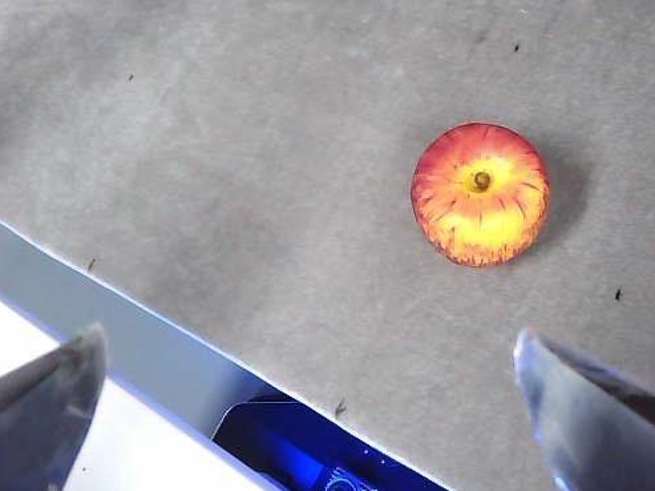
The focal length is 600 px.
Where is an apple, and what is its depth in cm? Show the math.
Pixel: (481, 189)
Endpoints: (442, 134), (520, 252)
Size in the image = sqrt((520 - 442)^2 + (252 - 134)^2) = 141 px
Physical size ≈ 7.1 cm
Distance = focal length * physical size / size in the image = 600 * 7.1 / 141 = 30.2 cm
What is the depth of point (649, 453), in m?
0.092
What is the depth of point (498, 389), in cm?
32.0
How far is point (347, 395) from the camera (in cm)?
34.6
